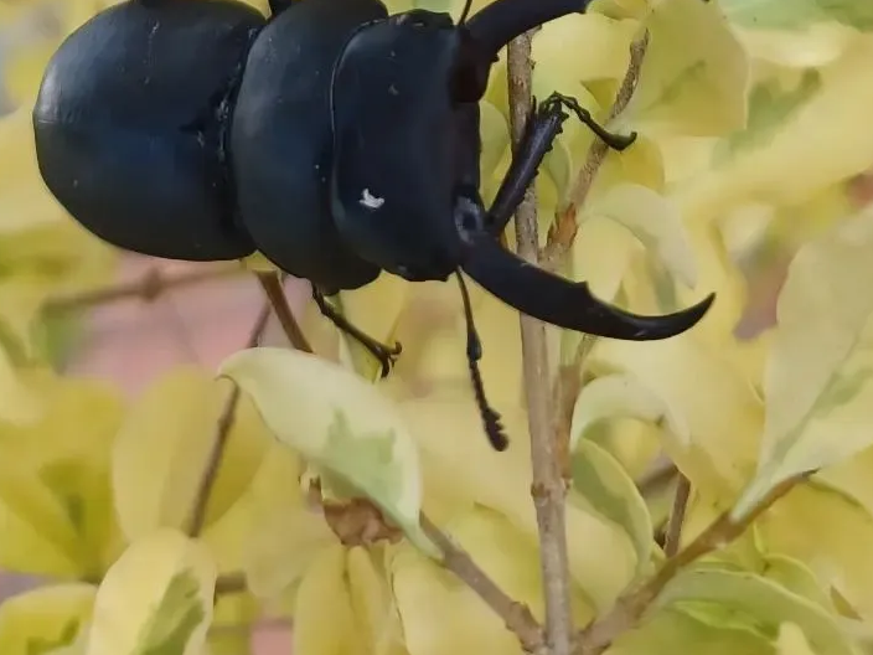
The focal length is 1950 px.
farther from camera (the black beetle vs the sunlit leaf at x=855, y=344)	The black beetle.
